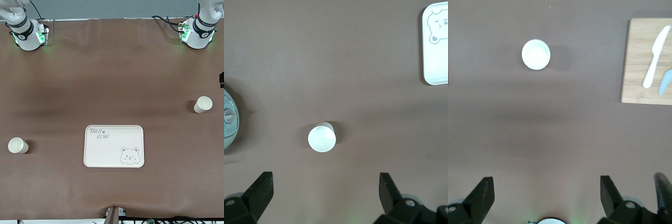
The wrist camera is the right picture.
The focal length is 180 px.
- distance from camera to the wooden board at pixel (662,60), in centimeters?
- 52.3 cm
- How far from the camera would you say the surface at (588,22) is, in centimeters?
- 52.0 cm
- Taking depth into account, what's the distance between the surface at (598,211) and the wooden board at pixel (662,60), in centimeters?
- 56.9 cm
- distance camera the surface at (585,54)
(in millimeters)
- 543 mm
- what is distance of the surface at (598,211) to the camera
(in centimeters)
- 67.9 cm
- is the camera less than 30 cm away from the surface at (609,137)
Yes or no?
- no
